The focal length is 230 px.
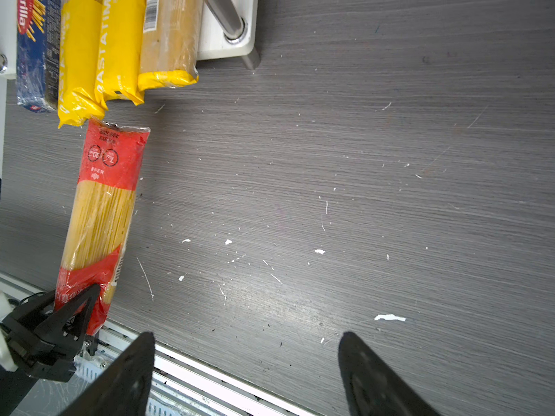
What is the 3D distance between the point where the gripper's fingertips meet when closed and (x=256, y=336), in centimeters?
29.2

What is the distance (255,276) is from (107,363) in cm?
35.0

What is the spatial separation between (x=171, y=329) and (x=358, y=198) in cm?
36.5

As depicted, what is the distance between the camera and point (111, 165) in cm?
28.2

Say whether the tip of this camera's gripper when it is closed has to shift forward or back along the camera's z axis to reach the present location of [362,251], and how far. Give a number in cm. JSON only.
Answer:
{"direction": "forward", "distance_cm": 22.5}

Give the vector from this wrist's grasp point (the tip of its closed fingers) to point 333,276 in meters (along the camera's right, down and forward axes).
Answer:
(0.084, 0.037, 0.233)

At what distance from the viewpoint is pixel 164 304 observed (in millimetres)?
392

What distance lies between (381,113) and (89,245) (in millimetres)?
410

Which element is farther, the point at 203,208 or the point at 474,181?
the point at 203,208

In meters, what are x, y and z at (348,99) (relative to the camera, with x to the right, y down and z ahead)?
(0.091, -0.133, 0.320)

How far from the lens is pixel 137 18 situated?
277 mm

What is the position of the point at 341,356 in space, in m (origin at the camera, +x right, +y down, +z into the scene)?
(0.025, 0.056, 0.097)

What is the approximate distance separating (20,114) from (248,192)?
58.8 centimetres

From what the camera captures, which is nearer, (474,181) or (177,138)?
(474,181)

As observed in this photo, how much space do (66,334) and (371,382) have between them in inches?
14.22

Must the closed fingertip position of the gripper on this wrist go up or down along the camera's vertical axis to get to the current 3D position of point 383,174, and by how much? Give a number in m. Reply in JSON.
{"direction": "up", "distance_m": 0.090}

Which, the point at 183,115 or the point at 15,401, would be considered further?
the point at 183,115

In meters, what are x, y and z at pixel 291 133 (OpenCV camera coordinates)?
(0.018, -0.099, 0.338)

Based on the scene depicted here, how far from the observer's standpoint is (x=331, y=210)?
1.073ft

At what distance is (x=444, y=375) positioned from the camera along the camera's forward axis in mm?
302

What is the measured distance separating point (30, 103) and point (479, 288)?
65.6cm

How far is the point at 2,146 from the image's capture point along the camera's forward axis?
497mm

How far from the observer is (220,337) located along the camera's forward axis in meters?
0.368

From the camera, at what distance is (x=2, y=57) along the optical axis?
37.7cm

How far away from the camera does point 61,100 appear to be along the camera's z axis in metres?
0.310
